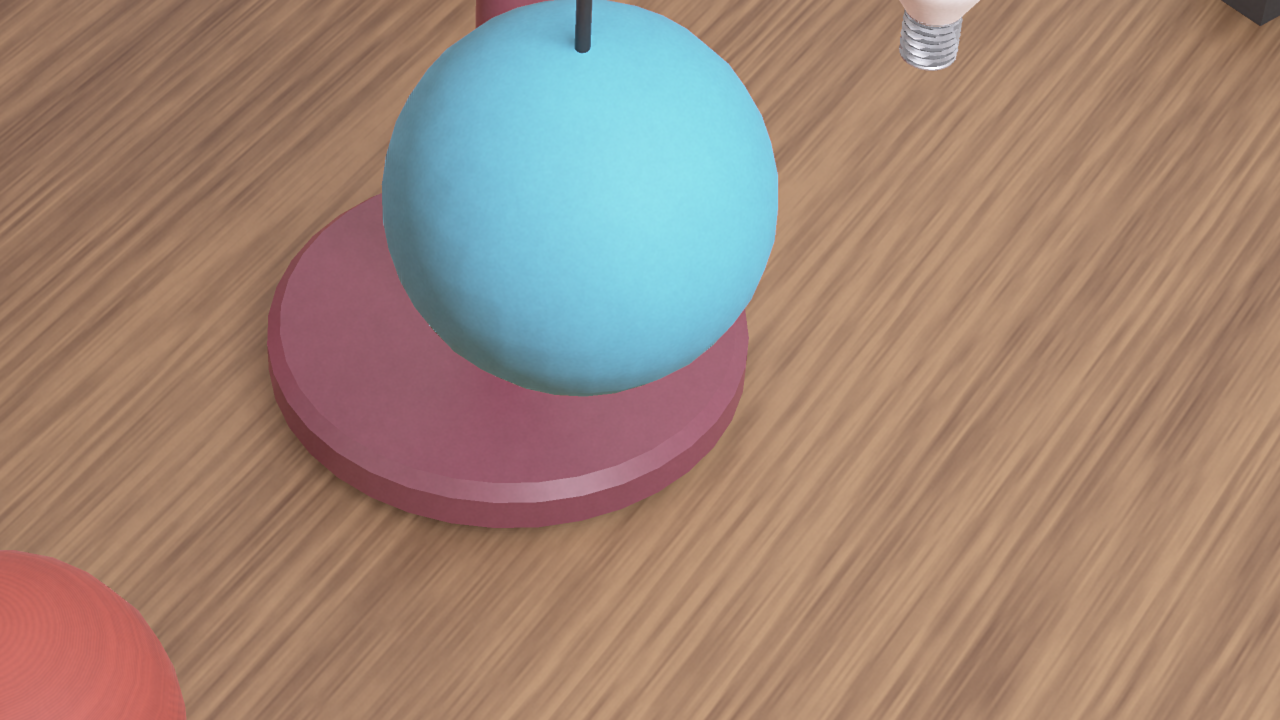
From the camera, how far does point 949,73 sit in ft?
2.503

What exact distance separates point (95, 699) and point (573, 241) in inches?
5.27

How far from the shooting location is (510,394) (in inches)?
25.71

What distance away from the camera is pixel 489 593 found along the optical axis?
63.0 cm

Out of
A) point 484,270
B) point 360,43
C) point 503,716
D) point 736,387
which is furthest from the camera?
point 360,43

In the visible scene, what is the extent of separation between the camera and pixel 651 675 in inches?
24.24

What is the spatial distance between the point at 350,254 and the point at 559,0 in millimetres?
202

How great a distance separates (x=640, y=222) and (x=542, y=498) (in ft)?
0.582

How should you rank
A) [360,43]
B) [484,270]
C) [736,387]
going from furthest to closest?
1. [360,43]
2. [736,387]
3. [484,270]

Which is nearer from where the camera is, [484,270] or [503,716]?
[484,270]

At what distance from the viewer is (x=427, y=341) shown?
664 mm

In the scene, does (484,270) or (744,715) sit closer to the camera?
(484,270)

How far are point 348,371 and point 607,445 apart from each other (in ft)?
0.201

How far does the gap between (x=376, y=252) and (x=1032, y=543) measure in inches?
6.50

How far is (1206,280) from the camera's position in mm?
711

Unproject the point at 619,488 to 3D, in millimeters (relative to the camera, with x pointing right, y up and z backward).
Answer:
(-4, -28, -640)

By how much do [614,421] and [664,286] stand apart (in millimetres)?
179

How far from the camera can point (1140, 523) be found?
653 mm

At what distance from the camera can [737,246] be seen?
479mm

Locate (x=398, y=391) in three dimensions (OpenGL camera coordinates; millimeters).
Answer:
(-53, -7, -652)

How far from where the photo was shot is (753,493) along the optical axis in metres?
0.654

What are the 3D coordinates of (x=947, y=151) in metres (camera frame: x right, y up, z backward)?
(0.077, 0.052, -0.741)
